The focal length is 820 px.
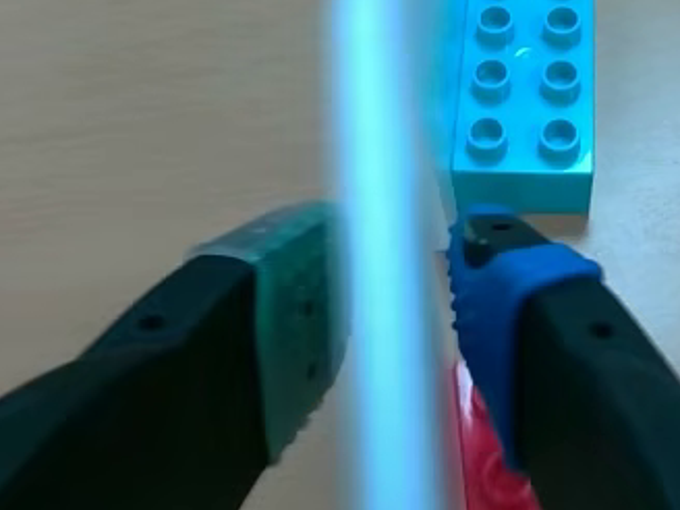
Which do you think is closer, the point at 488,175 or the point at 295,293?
the point at 295,293

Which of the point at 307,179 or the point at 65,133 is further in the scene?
the point at 65,133

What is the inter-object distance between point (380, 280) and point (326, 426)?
110 mm

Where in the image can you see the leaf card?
(380,490)

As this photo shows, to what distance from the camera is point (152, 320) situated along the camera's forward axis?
0.090 meters

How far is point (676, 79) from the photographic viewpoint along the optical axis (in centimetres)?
20.3

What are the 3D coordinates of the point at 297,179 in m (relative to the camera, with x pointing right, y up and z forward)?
(-0.011, 0.021, 0.224)

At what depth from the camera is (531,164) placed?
0.590 feet

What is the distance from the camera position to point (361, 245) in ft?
0.298

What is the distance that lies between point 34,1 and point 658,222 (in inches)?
8.19

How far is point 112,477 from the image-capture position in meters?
0.076

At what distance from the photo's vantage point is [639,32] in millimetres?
213

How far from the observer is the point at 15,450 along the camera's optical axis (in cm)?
6.8

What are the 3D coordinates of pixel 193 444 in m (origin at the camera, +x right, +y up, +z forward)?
(-0.015, -0.020, 0.089)

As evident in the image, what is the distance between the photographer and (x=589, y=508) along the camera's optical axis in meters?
0.076

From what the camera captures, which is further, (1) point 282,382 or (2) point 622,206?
(2) point 622,206

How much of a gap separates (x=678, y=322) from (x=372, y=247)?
0.382ft
